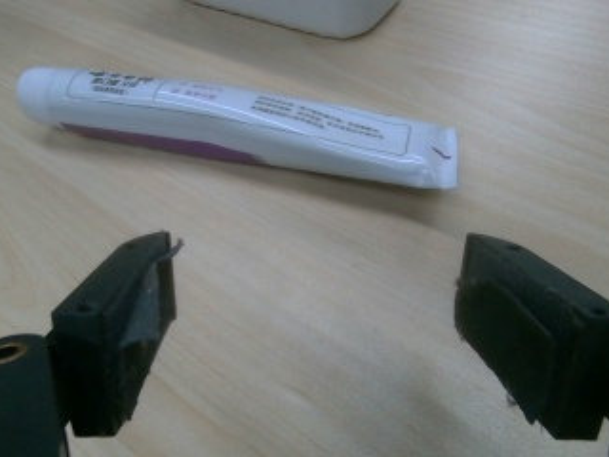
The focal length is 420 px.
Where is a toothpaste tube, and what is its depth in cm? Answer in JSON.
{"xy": [246, 119], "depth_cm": 16.4}
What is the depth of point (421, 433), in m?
0.118
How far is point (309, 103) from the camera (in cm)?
16.8
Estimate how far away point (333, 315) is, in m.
0.141
